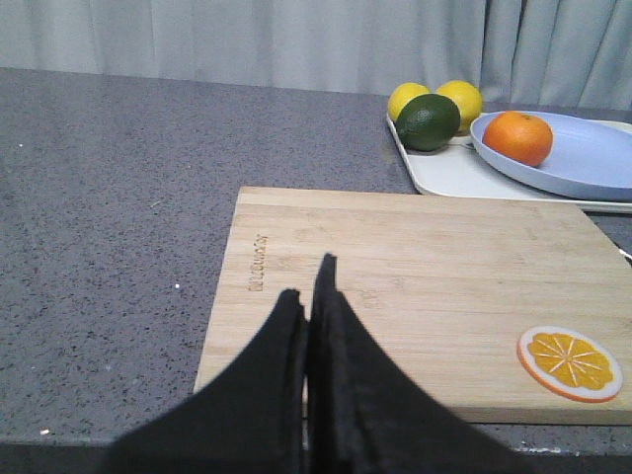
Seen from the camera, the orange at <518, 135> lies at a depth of 53.6 centimetres.
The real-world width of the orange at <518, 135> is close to 7.0 centimetres.
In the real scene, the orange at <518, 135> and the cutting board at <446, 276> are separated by 25.3 centimetres, point to point.
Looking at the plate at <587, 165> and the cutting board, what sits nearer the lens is the cutting board.
